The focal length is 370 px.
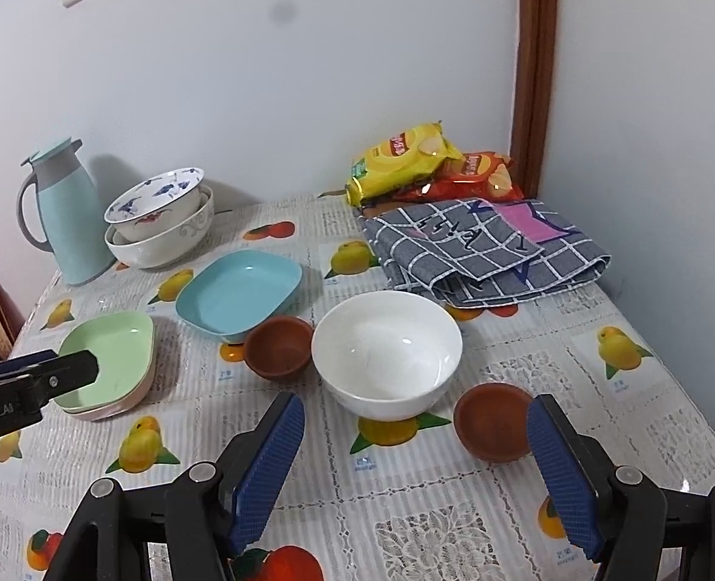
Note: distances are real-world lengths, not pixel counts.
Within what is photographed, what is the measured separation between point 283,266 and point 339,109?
0.329 metres

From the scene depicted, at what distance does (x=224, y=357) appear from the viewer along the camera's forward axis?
1.237 feet

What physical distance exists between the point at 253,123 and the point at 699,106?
67.4cm

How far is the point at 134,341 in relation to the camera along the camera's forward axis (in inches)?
15.37

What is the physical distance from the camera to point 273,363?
35.1cm

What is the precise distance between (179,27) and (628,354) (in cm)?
79.0

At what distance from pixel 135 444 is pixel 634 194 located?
0.704 meters

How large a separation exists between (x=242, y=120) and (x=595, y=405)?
0.655 metres

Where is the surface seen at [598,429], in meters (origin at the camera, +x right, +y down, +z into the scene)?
(0.205, 0.121, 0.259)

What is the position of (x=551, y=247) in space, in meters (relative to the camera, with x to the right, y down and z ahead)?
(0.242, -0.057, 0.424)

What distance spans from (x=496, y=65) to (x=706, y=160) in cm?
43.8

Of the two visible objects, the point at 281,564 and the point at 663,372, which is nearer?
the point at 281,564

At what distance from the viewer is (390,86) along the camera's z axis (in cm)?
59.5

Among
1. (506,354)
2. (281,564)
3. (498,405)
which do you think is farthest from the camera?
(506,354)

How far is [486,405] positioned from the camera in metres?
0.283

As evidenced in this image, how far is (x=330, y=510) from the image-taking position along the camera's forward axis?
0.247 meters

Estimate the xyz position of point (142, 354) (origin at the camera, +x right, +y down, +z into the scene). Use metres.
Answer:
(-0.250, 0.069, 0.376)

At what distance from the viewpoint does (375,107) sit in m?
0.614

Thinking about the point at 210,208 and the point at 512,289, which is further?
the point at 210,208

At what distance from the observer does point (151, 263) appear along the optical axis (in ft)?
1.617

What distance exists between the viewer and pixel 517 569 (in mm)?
189

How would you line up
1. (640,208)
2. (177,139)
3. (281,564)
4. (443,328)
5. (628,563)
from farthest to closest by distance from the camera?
1. (177,139)
2. (640,208)
3. (443,328)
4. (281,564)
5. (628,563)

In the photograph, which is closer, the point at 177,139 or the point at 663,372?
the point at 663,372
